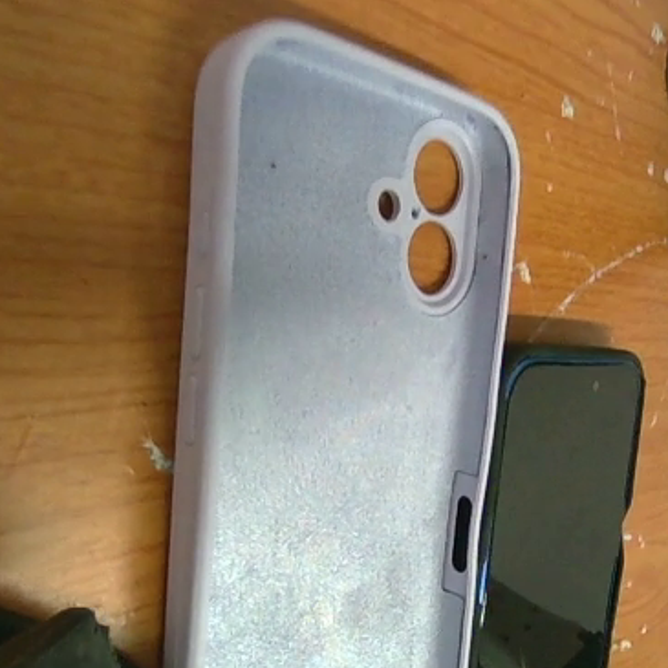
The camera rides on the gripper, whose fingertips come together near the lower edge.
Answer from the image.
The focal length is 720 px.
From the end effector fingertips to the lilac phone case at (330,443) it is 0.058 metres.
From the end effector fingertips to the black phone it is 0.114 metres.
